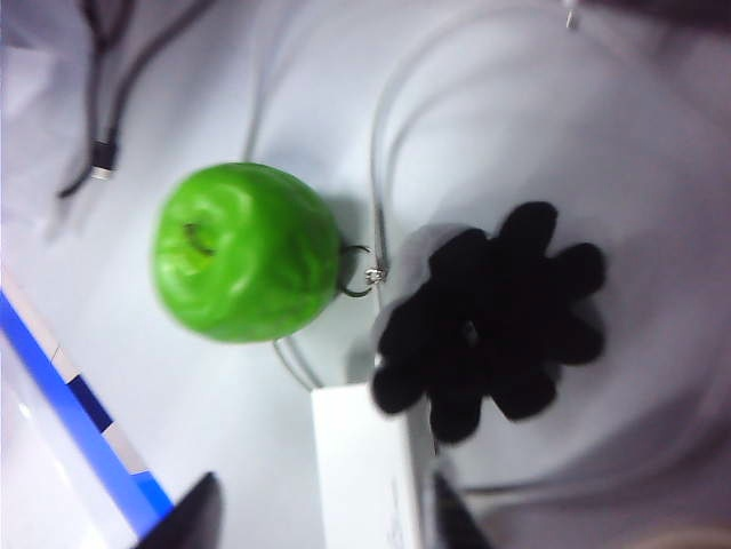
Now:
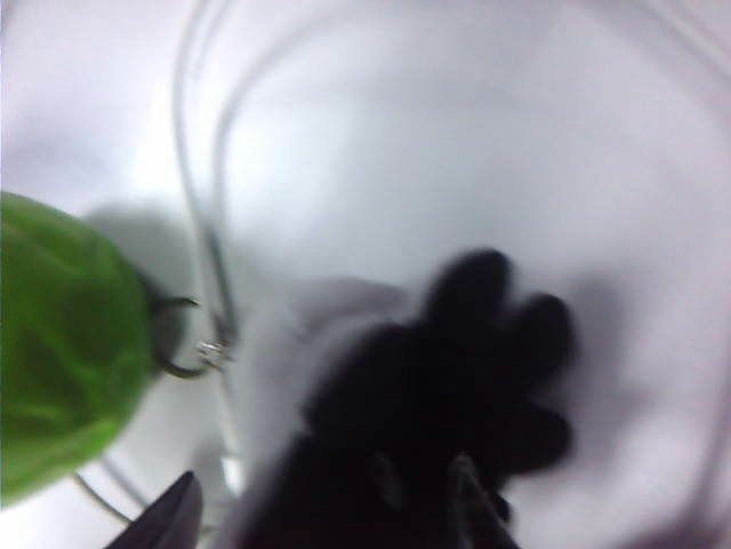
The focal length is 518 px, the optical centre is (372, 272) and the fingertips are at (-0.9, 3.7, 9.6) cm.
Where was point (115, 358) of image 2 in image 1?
[325, 263]
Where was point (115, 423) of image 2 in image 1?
[316, 304]
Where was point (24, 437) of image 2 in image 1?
[278, 287]
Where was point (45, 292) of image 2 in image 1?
[300, 215]
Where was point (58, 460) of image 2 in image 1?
[289, 309]
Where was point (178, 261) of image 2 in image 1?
[359, 224]
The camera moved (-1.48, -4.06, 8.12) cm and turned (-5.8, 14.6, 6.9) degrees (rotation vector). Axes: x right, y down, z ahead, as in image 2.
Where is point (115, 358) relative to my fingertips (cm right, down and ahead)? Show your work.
In image 1: (325, 263)
Lens distortion: small
Corrected for the turn = (325, 263) rotated by (5.8, -14.6, -6.9) degrees = (181, 222)
Parallax in y = 222 - 358 = -136 px
Pixels from centre = 222 - 272 = -50 px
Depth = (focal length · move down - pixels from centre · move ahead) / parallax = (518 · (-4.06) - (-50) · 8.12) / (-136) = (-2103.08 - (-406)) / (-136) = -1697.08 / (-136) = 12.5 cm
Right of the camera = (x - centre x) · depth / focal length = (115 - 372) · 12.5 / 518 = -6.2 cm
Down from the camera = (y - centre y) · depth / focal length = (358 - 272) · 12.5 / 518 = 2.1 cm
From the fingertips = (right, down, depth) - fingertips = (-6.2, 2.1, 12.5) - (-0.9, 3.7, 9.6) = (-5.3, -1.6, 2.9) cm
Is that point where the fingertips would close? no
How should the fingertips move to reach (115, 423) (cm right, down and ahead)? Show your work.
In image 1: (316, 304)
Lens distortion: small
Corrected for the turn = (316, 304) rotated by (5.8, -14.6, -6.9) degrees = (177, 267)
Parallax in y = 267 - 423 = -156 px
Pixels from centre = 267 - 272 = -5 px
Depth = (focal length · move down - pixels from centre · move ahead) / parallax = (518 · (-4.06) - (-5) · 8.12) / (-156) = (-2103.08 - (-40.6)) / (-156) = -2062.48 / (-156) = 13.2 cm
Right of the camera = (x - centre x) · depth / focal length = (115 - 372) · 13.2 / 518 = -6.5 cm
Down from the camera = (y - centre y) · depth / focal length = (423 - 272) · 13.2 / 518 = 3.8 cm
From the fingertips = (right, down, depth) - fingertips = (-6.5, 3.8, 13.2) - (-0.9, 3.7, 9.6) = (-5.6, 0.1, 3.6) cm
Is that point where the fingertips would close? no
